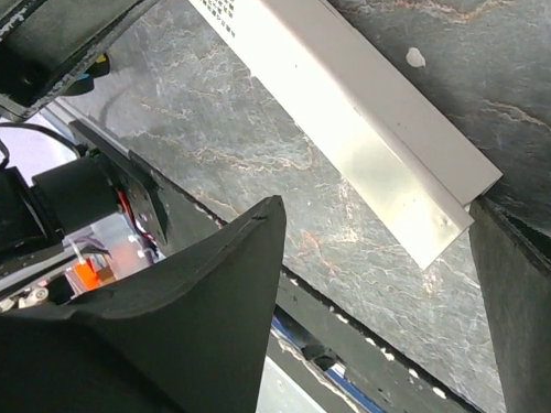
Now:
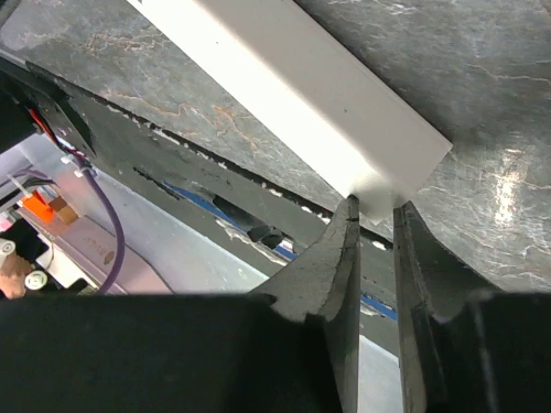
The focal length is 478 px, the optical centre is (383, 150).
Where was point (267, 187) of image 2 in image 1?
[334, 311]
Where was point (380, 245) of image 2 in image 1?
[440, 392]
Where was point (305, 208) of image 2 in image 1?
[370, 340]
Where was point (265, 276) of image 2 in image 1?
[304, 394]
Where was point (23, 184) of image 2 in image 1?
[81, 250]
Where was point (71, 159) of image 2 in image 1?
[137, 238]
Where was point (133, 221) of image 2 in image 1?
hidden
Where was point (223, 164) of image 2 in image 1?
[294, 281]
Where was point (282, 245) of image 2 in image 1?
[334, 368]
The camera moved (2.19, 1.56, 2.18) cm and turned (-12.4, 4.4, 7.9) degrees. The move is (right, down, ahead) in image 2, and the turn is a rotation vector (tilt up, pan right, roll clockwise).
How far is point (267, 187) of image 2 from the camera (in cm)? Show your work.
In image 1: (334, 311)
Lens distortion: small
Without the rotation = (334, 311) rotated by (12.4, -4.4, -7.9) degrees = (315, 211)
Parallax in x = 315 - 267 = 48 px
Pixels from centre = 315 - 383 = -68 px
Depth = (focal length * move right - pixels from centre * move ahead) / parallax = (478 * 2.19 - (-68) * 2.18) / 48 = (1046.82 - (-148.24)) / 48 = 1195.06 / 48 = 24.9 cm
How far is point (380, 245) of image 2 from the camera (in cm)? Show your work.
In image 1: (440, 392)
Lens distortion: small
Without the rotation = (440, 392) rotated by (12.4, -4.4, -7.9) degrees = (423, 266)
Parallax in x = 423 - 380 = 43 px
Pixels from centre = 423 - 383 = 40 px
Depth = (focal length * move right - pixels from centre * move ahead) / parallax = (478 * 2.19 - 40 * 2.18) / 43 = (1046.82 - 87.2) / 43 = 959.62 / 43 = 22.3 cm
